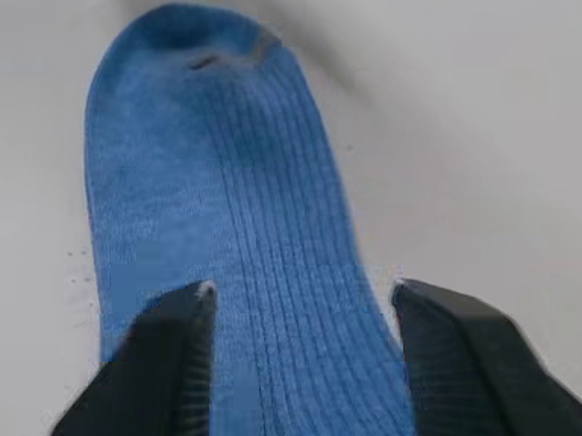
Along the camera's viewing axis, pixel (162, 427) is 2.4 inches out.
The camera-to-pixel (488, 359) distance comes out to 2.7 inches.
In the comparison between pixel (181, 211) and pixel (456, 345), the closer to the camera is pixel (456, 345).
